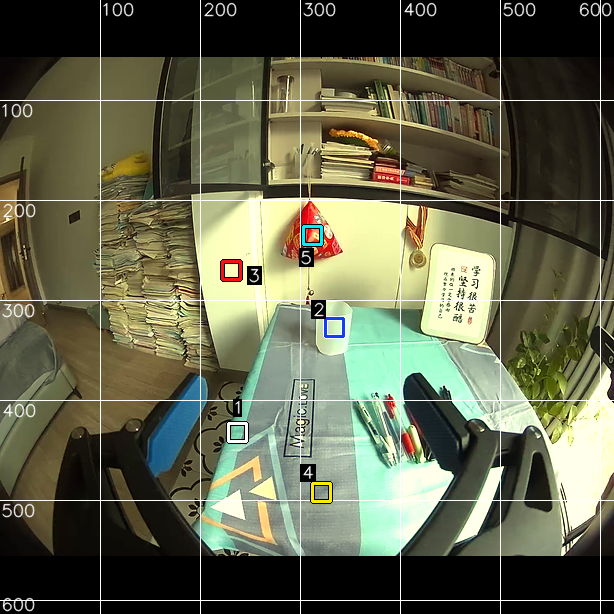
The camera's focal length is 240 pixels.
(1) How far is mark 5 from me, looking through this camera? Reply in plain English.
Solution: The depth is 672 mm.
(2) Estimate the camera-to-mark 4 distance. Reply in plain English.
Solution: Somewhere near 229 mm.
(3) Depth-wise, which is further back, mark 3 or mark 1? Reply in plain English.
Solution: Looks like mark 3.
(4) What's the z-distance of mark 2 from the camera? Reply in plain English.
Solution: That's 462 mm.
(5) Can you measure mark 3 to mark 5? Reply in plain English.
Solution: It comes to 342 mm.
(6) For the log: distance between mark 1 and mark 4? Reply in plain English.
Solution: Straight line: 153 mm.
